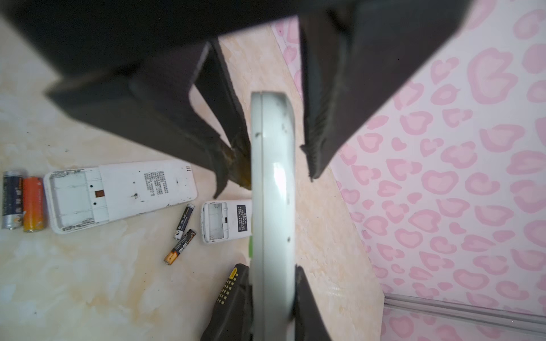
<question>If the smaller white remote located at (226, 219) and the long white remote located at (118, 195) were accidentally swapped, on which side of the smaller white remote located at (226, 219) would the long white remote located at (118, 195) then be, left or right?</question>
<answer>Right</answer>
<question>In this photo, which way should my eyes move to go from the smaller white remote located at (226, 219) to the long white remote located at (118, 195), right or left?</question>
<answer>Left</answer>
